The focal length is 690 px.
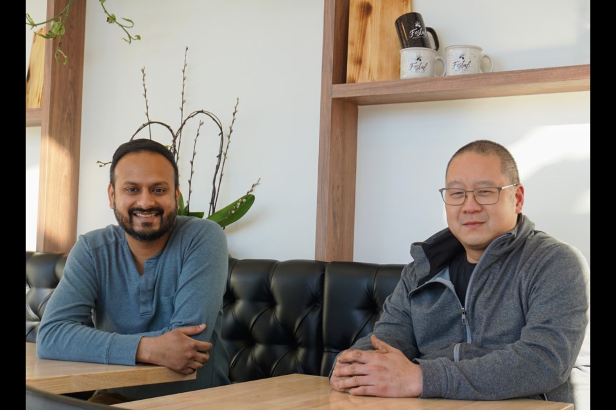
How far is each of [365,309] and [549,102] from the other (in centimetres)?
92

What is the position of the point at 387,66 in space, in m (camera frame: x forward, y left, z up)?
(2.49, -0.29, 0.50)

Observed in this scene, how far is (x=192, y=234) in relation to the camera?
83.4 inches

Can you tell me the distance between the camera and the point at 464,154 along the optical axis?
1809 millimetres

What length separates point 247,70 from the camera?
3.02 metres

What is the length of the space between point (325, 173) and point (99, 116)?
1494 mm

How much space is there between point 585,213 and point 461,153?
0.65 metres

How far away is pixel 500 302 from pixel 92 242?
1.22 m

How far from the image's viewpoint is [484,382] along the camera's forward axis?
1.42 metres

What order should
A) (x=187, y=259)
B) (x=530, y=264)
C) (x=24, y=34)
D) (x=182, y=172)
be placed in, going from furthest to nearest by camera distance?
(x=182, y=172), (x=187, y=259), (x=530, y=264), (x=24, y=34)

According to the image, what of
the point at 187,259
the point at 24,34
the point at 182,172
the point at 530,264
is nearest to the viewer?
the point at 24,34

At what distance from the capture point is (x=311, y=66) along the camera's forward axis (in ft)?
9.34

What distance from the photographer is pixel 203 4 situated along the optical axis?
3188 millimetres

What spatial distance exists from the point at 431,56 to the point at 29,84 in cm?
227

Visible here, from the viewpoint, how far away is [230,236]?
299 cm

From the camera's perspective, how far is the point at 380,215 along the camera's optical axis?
263 centimetres

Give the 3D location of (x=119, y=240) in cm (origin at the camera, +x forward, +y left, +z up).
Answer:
(215, 59, -11)

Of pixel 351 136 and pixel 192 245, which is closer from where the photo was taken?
pixel 192 245

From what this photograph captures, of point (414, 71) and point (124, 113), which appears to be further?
point (124, 113)

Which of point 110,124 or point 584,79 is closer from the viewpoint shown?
point 584,79

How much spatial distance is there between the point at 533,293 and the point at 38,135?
119 inches

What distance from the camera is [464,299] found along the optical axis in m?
1.77

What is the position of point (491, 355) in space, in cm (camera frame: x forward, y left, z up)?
(147, -39, -32)
